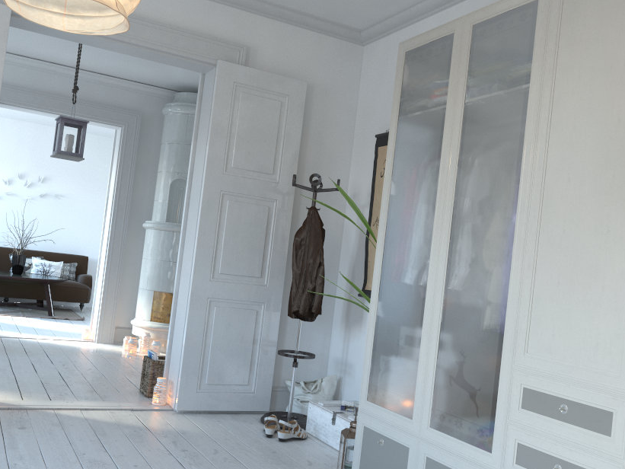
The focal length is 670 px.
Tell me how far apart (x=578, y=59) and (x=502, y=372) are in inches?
43.9

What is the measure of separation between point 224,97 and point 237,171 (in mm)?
502

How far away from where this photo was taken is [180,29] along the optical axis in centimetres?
441

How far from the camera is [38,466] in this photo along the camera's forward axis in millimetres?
3063

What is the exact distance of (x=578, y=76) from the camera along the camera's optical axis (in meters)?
2.29

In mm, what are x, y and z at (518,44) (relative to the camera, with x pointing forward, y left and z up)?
(5313, -1607, 1485)

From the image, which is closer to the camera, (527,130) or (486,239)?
(527,130)

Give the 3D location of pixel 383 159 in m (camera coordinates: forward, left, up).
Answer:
(4.60, -0.48, 0.51)

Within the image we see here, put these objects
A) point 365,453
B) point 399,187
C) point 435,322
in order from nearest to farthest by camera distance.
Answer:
point 435,322
point 365,453
point 399,187

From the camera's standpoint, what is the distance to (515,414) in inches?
92.0

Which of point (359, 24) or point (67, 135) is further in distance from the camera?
point (67, 135)

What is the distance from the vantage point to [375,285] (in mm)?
3211

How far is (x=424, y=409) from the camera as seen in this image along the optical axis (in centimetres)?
277

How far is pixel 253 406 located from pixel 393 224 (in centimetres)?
212

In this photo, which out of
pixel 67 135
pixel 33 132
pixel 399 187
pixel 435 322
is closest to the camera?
pixel 435 322

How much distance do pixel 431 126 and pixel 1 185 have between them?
731cm

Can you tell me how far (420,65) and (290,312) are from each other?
2.92 metres

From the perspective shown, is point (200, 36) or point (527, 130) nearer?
point (527, 130)

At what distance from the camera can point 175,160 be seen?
23.1 ft

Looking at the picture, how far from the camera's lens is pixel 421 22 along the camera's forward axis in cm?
447

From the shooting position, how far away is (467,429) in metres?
4.46

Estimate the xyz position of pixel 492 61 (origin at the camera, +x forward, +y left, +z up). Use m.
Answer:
(5.29, -1.40, 1.35)

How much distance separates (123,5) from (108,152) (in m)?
9.86
